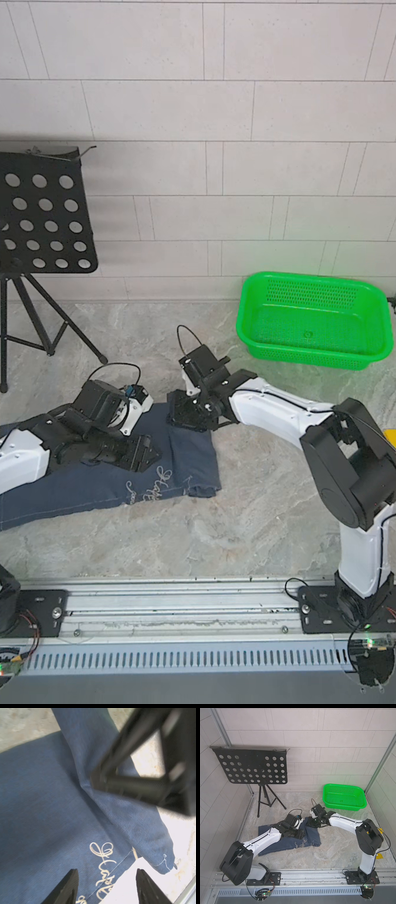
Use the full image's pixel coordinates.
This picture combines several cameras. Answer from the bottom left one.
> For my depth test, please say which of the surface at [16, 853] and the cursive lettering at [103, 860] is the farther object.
The cursive lettering at [103, 860]
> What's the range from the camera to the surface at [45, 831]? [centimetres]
Around 15.4 centimetres
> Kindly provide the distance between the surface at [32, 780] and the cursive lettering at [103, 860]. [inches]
Around 5.8 inches
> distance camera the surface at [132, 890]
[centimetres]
Around 18.4 centimetres
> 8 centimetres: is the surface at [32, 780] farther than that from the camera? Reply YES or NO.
YES
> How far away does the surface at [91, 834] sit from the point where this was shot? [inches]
Around 6.7 inches
